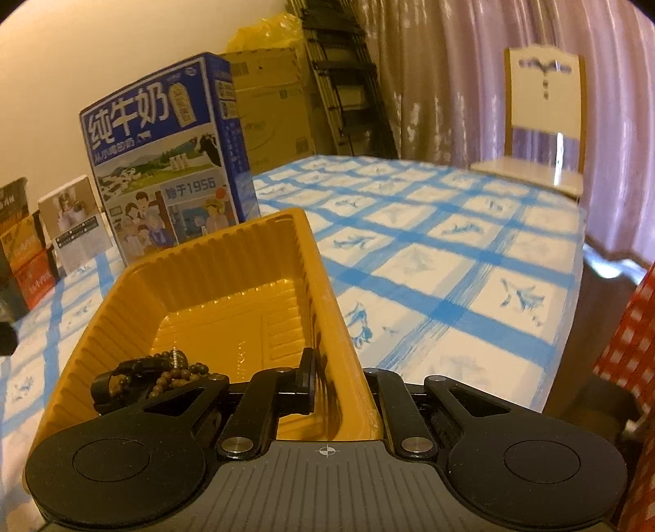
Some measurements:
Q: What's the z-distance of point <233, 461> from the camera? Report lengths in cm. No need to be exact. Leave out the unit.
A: 5
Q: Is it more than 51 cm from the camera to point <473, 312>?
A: No
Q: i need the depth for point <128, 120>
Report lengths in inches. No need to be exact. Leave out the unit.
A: 12
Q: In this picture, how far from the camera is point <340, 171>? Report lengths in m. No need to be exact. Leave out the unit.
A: 0.74
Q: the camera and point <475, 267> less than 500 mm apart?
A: Yes
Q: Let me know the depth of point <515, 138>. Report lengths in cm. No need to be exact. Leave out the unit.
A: 107
